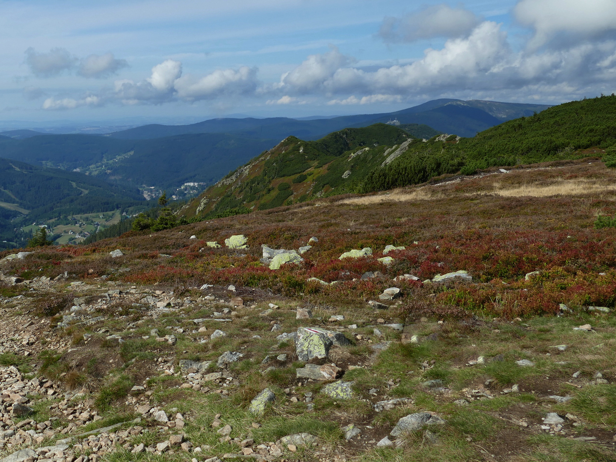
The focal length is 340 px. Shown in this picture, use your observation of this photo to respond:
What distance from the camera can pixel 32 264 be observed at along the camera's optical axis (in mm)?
21752

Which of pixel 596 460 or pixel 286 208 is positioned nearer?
pixel 596 460

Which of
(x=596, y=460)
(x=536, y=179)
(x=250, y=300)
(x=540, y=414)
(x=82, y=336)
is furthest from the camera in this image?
(x=536, y=179)

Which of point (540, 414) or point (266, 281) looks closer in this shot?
point (540, 414)

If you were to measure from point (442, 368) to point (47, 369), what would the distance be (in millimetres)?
9661

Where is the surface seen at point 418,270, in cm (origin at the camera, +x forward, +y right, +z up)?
(1413, 457, -163)

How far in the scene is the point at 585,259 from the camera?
12475mm

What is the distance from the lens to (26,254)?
79.4 feet

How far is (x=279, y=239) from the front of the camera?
23.8m

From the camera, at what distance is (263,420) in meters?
6.16

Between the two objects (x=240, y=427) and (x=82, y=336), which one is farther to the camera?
(x=82, y=336)

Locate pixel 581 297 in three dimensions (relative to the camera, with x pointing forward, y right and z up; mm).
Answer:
(9441, 7679, -1879)

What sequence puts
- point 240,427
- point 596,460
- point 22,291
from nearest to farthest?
point 596,460 < point 240,427 < point 22,291

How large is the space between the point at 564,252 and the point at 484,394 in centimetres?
1020

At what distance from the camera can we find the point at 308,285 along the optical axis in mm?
14003

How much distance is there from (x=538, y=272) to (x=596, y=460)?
30.7 feet

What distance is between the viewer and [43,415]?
7318mm

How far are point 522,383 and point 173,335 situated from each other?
8.96m

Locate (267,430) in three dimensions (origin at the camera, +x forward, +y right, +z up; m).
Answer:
(5.85, -0.68, -3.39)

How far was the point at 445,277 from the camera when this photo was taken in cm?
1295

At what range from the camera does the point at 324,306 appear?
12151 mm

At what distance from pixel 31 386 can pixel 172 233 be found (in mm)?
26437

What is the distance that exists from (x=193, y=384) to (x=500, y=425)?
6.02 meters
